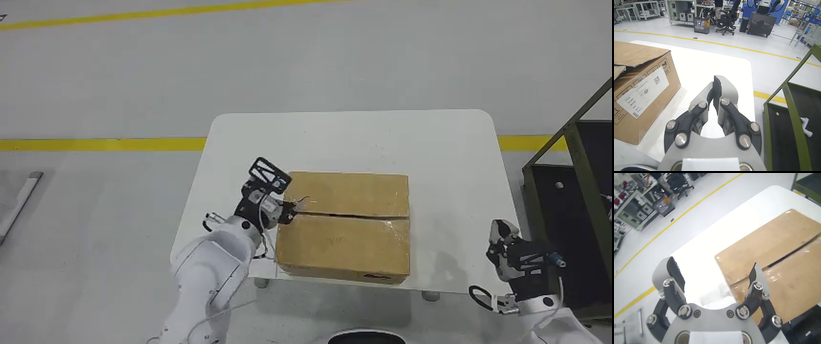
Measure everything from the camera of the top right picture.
closest to lens, the green metal cart at (x=797, y=116) or the box at (x=639, y=76) - The box
estimated depth of point (x=691, y=127) - 6.8 centimetres
point (x=662, y=43) depth - 200.0 centimetres
